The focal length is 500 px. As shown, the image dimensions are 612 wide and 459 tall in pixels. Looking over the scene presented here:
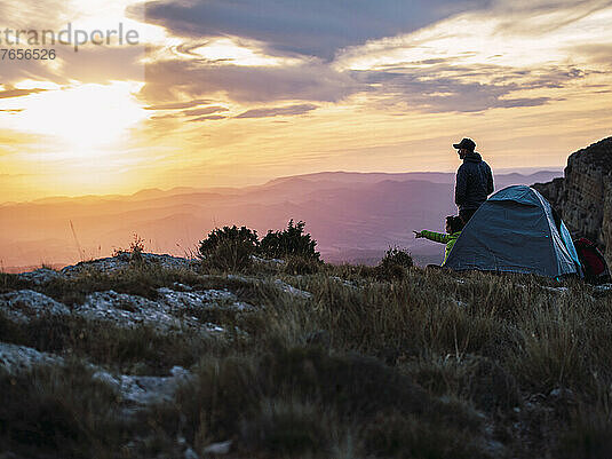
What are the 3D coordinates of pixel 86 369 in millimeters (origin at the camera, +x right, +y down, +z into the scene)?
(-1635, 1040, 3788)

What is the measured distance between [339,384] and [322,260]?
7543 mm

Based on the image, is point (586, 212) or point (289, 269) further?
point (586, 212)

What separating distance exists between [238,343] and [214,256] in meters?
5.16

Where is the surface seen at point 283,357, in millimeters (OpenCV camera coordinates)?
(-170, 957, 3767)

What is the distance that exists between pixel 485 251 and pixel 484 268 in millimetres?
398

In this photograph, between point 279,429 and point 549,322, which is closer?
point 279,429

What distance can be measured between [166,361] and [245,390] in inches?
44.4

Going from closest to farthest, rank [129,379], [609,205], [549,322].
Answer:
[129,379]
[549,322]
[609,205]

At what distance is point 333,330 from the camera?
5.05 meters

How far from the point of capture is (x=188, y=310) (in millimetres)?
5765

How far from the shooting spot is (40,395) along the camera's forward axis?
3.36 m

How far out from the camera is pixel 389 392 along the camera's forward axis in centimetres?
365

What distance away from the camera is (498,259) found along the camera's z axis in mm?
10959

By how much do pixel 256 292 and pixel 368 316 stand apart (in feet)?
5.82

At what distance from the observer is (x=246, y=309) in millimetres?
5889

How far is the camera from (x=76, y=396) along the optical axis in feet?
11.0

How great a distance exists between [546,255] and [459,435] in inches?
324

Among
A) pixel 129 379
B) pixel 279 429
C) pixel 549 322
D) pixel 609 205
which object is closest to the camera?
pixel 279 429

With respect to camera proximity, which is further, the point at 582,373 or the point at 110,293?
the point at 110,293

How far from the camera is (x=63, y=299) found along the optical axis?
17.7 ft

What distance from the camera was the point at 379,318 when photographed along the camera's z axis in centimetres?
545

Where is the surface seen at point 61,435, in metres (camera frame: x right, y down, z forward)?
(-1.52, 1.28, 3.16)
